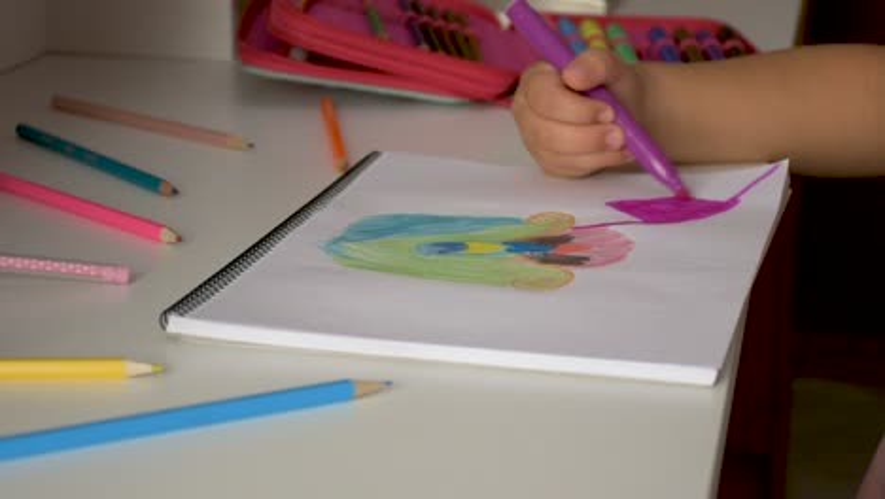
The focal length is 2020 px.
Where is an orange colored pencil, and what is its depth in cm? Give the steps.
Location: (150, 123)
Edges: (52, 101), (252, 146)
Size in the image = sqrt((252 - 52)^2 + (146 - 101)^2) = 205 px
True size: about 14.5 cm
Distance from the camera = focal length * true size / size in the image = 2020 * 14.5 / 205 = 142.9 cm
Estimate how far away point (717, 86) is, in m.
1.399
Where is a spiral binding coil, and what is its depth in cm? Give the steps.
Location: (263, 244)
Edges: (161, 324), (379, 154)
Size in the image = sqrt((379 - 161)^2 + (324 - 154)^2) = 276 px
True size: about 14.9 cm
Distance from the camera = focal length * true size / size in the image = 2020 * 14.9 / 276 = 109.1 cm
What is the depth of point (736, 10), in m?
1.775
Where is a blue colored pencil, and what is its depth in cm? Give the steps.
Location: (95, 159)
Edges: (16, 127), (176, 193)
Size in the image = sqrt((176 - 16)^2 + (193 - 127)^2) = 173 px
True size: about 11.3 cm
Distance from the camera = focal length * true size / size in the image = 2020 * 11.3 / 173 = 131.9 cm
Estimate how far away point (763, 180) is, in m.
1.293
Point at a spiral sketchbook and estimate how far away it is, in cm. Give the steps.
Location: (502, 271)
Edges: (161, 316), (763, 254)
Size in the image = sqrt((763 - 161)^2 + (316 - 254)^2) = 605 px
True size: about 33.1 cm
Distance from the camera = focal length * true size / size in the image = 2020 * 33.1 / 605 = 110.5 cm
